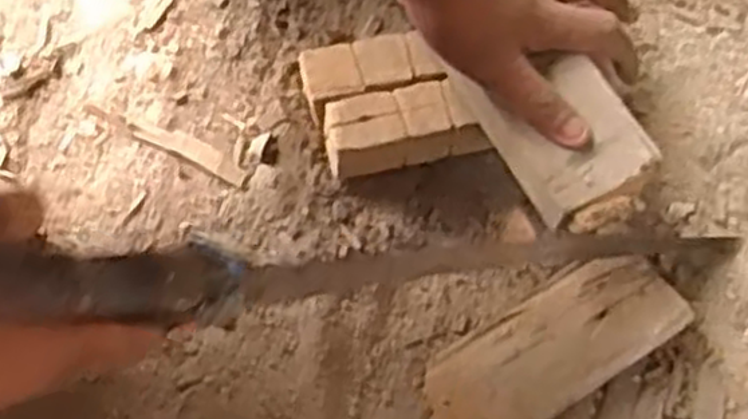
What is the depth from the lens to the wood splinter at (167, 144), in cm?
54.4
